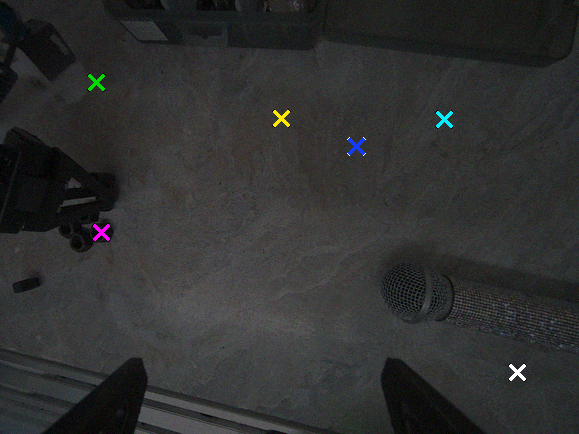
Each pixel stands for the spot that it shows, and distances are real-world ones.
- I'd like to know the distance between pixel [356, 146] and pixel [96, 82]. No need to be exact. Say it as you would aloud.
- three hundred one millimetres
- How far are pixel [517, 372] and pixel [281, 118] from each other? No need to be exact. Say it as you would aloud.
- three hundred twenty-four millimetres
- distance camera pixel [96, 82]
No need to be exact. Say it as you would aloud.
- two hundred sixty-nine millimetres
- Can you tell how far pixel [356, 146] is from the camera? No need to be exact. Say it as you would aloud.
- two hundred fifty-five millimetres
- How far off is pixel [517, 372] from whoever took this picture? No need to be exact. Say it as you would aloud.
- two hundred fifty millimetres
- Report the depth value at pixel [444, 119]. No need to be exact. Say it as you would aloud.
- two hundred fifty-one millimetres
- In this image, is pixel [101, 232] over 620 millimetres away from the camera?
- no
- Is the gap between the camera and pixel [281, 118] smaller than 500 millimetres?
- yes
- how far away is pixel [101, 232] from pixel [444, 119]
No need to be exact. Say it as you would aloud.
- three hundred eighty millimetres
